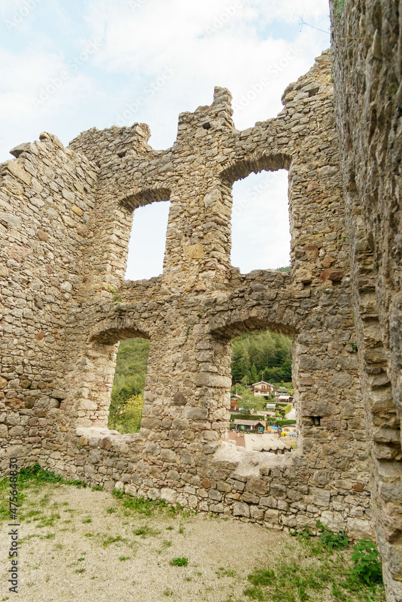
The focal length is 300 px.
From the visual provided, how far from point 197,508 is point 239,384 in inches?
968

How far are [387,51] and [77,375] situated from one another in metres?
6.50

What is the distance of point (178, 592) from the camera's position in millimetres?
2723

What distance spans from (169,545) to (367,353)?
3092mm

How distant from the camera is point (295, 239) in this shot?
5180mm

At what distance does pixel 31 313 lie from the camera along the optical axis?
6074 mm

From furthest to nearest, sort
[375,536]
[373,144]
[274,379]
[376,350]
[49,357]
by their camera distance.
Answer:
[274,379] → [49,357] → [375,536] → [376,350] → [373,144]

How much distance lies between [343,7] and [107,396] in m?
6.83

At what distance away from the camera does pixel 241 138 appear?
20.6ft

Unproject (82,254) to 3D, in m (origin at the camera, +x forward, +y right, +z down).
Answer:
(7.33, -2.91, -1.13)

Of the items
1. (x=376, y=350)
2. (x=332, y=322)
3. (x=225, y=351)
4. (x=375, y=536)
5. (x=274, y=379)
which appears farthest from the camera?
(x=274, y=379)

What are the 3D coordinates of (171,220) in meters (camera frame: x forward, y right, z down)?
(6.43, -0.64, -1.75)

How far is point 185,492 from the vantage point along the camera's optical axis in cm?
449

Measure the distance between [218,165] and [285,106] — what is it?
176 cm

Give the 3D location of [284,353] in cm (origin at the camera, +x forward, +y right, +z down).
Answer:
(3422, 960, 604)

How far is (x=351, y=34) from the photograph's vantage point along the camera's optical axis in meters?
2.16

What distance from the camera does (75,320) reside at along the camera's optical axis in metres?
6.62

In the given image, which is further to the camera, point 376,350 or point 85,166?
point 85,166

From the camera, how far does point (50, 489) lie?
16.6ft

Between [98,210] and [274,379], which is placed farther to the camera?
[274,379]

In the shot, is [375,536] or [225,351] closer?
[375,536]

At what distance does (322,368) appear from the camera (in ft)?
14.0

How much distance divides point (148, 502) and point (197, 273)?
3877 mm
